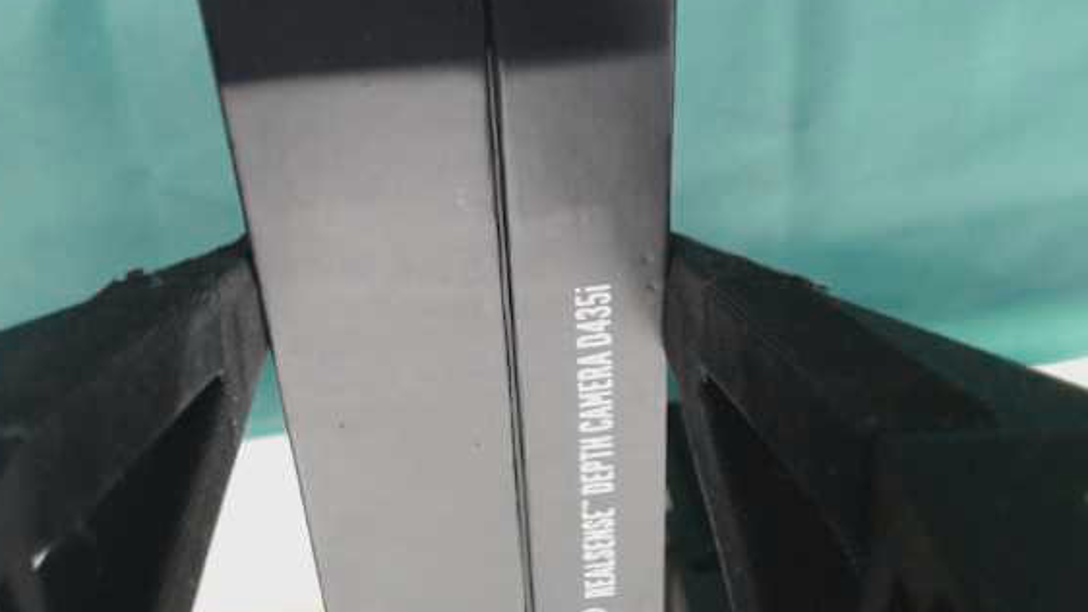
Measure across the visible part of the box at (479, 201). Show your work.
Actual size ≈ 5.1 cm
Edge pixels: (242, 201), (668, 201)
Size in pixels = 668 − 242 = 426 px
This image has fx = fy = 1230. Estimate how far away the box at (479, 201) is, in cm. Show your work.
Depth = focal length × actual size / size in pixels = 1230 × 5.1 / 426 = 14.7 cm
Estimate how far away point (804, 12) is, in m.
0.472
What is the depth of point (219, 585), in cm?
60.0
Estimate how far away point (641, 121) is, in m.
0.143
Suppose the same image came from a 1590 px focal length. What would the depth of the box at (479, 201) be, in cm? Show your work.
Depth = focal length × actual size / size in pixels = 1590 × 5.1 / 426 = 19.0 cm
